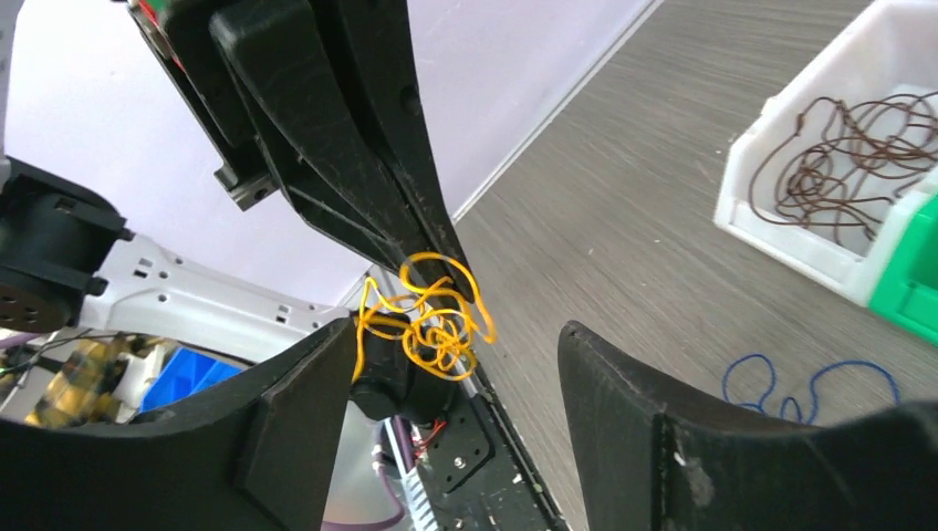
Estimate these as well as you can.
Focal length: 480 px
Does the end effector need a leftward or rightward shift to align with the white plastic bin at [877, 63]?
Right.
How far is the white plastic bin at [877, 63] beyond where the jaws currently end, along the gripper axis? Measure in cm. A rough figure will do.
Around 25 centimetres.
